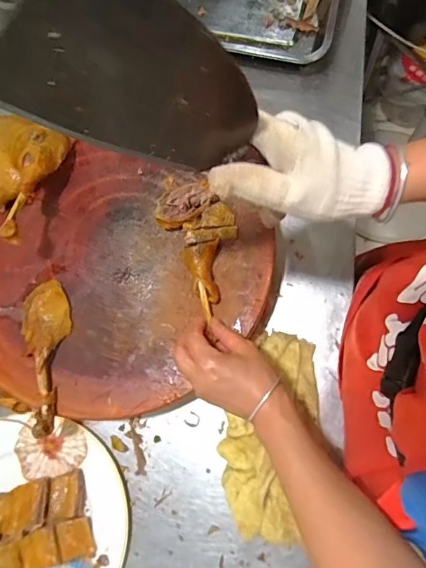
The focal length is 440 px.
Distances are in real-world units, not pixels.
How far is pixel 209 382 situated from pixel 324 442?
0.197m

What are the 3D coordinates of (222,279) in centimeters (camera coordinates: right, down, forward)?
(1.2, -0.7, 54.3)

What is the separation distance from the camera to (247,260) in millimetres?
541

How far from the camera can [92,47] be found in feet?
0.634

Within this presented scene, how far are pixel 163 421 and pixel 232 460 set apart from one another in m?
0.105

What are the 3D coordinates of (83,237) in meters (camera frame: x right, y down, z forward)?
(-0.164, -0.061, 0.566)

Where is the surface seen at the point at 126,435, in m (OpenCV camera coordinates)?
(-0.109, 0.191, 0.593)

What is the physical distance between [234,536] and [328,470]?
0.228m

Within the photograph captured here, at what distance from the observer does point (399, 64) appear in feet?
3.785

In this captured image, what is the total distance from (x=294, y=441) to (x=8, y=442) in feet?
1.266

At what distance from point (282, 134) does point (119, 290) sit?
327 mm

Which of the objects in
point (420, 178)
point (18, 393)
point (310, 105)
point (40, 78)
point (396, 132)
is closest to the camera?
point (40, 78)

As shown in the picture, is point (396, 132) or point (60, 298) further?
point (396, 132)

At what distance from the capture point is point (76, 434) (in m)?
0.586

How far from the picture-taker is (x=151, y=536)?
0.570 metres

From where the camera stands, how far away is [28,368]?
0.538 metres

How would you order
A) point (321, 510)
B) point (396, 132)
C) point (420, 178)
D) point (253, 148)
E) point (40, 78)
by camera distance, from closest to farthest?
point (40, 78) < point (253, 148) < point (420, 178) < point (321, 510) < point (396, 132)

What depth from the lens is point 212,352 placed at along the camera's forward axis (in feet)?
1.481

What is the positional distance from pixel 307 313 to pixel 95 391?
11.19 inches

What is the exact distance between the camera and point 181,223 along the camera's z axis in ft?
1.763

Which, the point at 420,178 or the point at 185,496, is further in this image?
the point at 185,496

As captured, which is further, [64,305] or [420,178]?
[64,305]

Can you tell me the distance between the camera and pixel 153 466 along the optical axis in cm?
58.5
